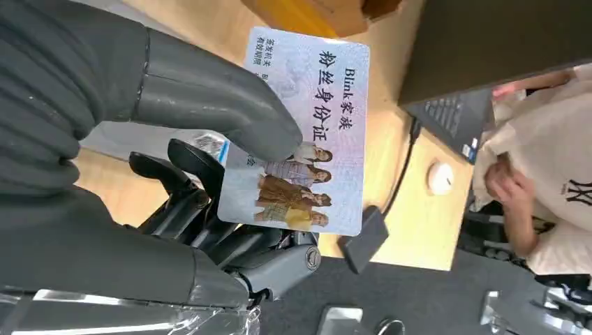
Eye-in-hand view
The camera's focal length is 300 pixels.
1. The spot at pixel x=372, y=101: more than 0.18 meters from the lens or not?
yes
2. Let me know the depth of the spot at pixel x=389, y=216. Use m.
~0.490 meters
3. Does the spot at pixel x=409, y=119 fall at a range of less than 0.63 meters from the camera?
yes
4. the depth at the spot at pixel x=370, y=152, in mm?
~440 millimeters
